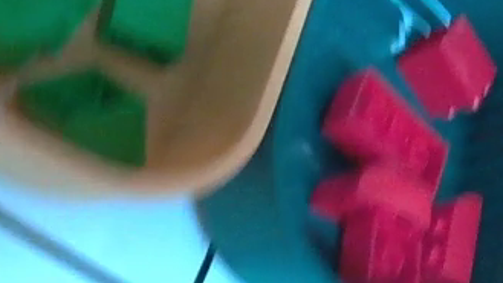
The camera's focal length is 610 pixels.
Suppose you stand behind the camera facing the same way. Which shoulder, left or right, is the green brick @ <146, 19> farther from?
A. right B. left
Answer:
A.
If the green brick @ <146, 19> and the red lego @ <448, 66> were both pushed leftward across the camera's view, which of the red lego @ <448, 66> or the green brick @ <146, 19> would be in the lead?
A. the red lego B. the green brick
Answer:
B.
Does the left half of the photo contain more or less of the red lego @ <448, 66> than the right half?
A. more B. less
Answer:
B.
